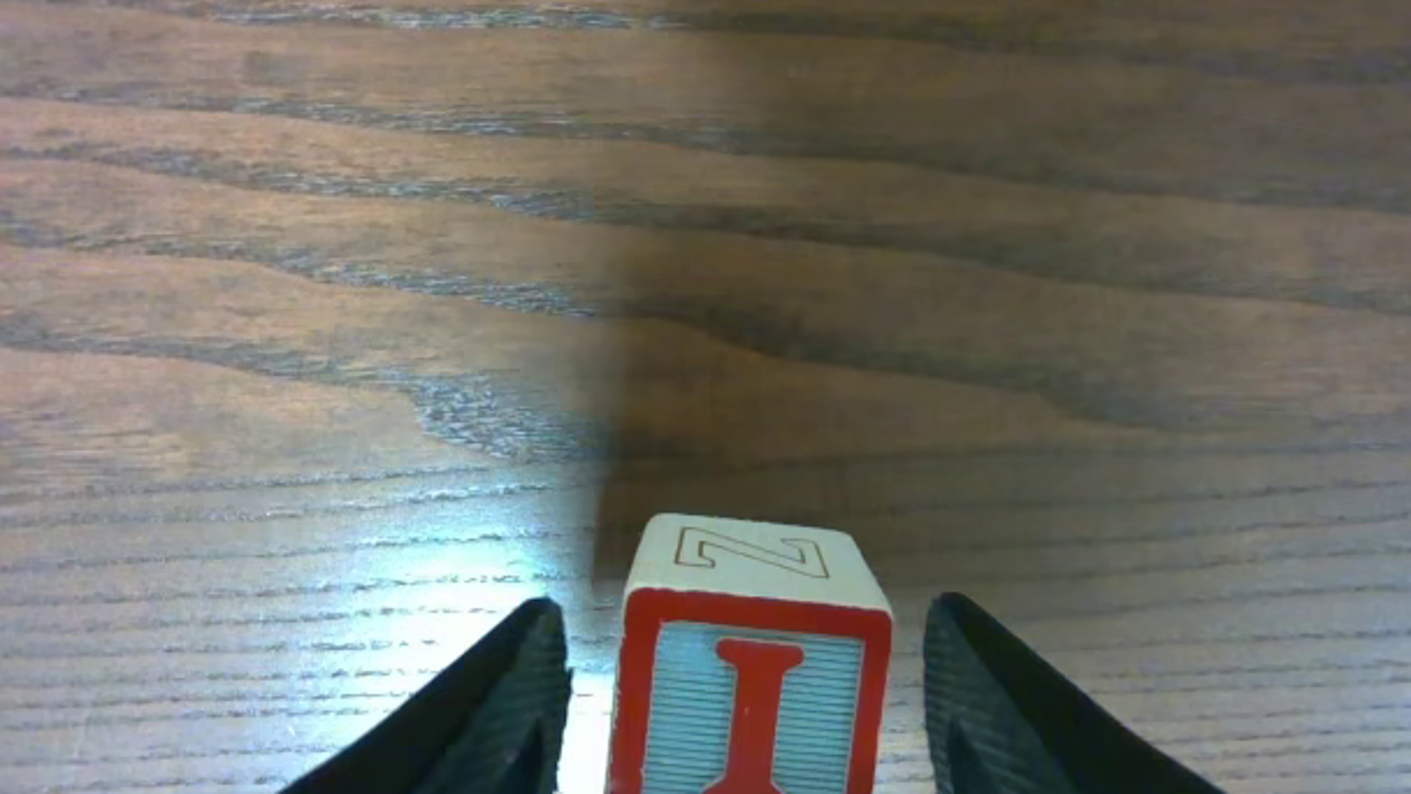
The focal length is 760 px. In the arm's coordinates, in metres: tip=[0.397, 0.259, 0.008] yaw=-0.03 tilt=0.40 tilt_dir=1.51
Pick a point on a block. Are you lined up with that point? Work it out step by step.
Block: pixel (750, 693)
Spot straight below the gripper: (734, 656)
Error right in the picture ≈ 0.002 m
Error up in the picture ≈ 0.001 m
Picture right, in the arm's axes = (cos(yaw), sin(yaw)) = (cos(-0.03), sin(-0.03)) = (1.000, -0.030)
Picture up, in the arm's axes = (-sin(yaw), cos(yaw)) = (0.030, 1.000)
Move = error right × picture right + error up × picture up = 0.002 × (1.000, -0.030) + 0.001 × (0.030, 1.000) = (0.002, 0.001) m
New position = tip + move = (0.397, 0.259) + (0.002, 0.001) = (0.399, 0.260) m
Length of the move = √(0.002² + 0.001²) = 0.002 m
Lined up (within 0.02 m)? 0.002 < 0.02, so yes
